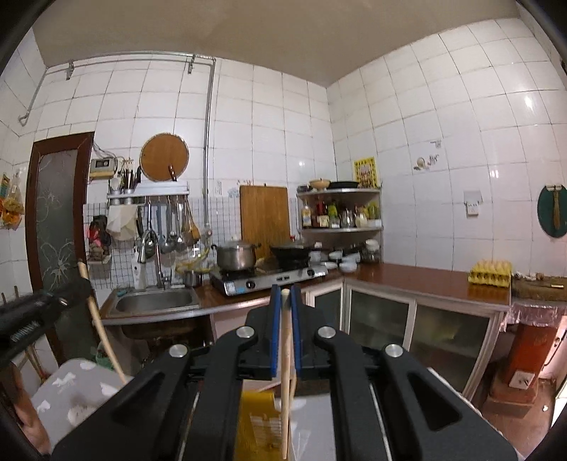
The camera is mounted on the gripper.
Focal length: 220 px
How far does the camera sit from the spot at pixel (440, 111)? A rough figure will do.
Roughly 116 cm.
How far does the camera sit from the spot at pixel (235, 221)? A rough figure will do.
Roughly 165 cm.
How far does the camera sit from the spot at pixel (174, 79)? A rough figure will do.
Roughly 131 cm.
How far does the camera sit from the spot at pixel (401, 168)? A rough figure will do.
Roughly 157 cm.
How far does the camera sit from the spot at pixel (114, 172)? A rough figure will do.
Roughly 112 cm.
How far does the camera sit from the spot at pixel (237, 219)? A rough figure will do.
Roughly 166 cm.
